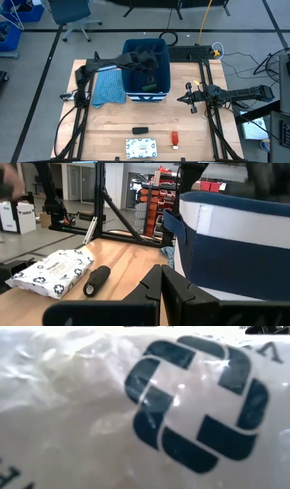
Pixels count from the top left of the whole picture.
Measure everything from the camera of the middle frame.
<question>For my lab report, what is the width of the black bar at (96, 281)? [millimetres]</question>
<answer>That'd be about 42 millimetres.</answer>
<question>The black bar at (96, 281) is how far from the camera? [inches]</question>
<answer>It's roughly 14.6 inches from the lens.</answer>
